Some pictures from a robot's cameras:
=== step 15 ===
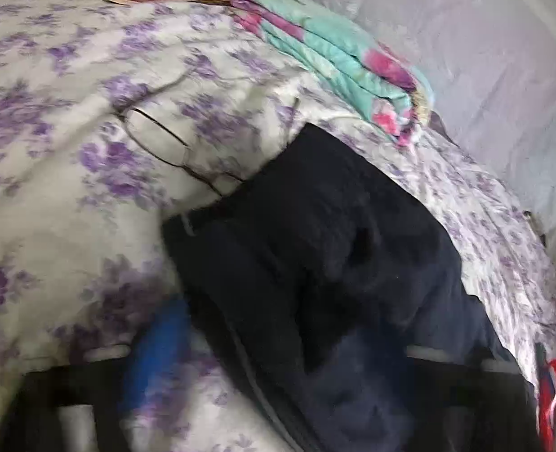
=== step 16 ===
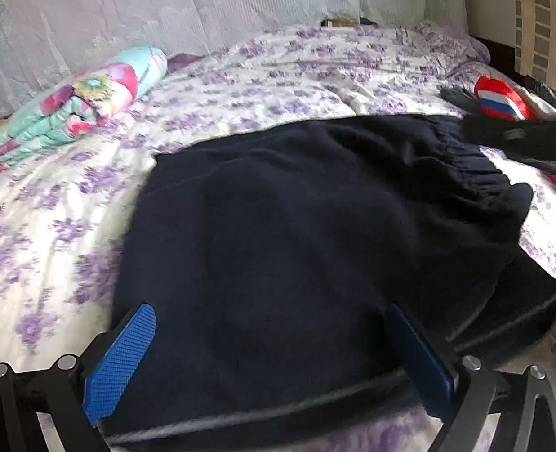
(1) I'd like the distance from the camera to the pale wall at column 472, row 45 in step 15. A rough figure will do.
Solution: 510 mm.
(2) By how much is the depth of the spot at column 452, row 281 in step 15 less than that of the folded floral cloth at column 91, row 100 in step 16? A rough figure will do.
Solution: 201 mm.
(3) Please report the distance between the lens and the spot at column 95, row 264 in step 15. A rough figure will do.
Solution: 91 mm.
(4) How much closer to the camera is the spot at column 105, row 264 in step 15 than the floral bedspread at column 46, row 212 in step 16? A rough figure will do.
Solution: 124 mm.
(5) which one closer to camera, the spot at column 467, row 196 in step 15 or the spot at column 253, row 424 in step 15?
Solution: The spot at column 253, row 424 in step 15.
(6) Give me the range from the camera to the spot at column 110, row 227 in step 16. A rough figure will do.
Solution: 207 mm.
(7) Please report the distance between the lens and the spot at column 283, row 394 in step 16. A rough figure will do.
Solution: 89 mm.
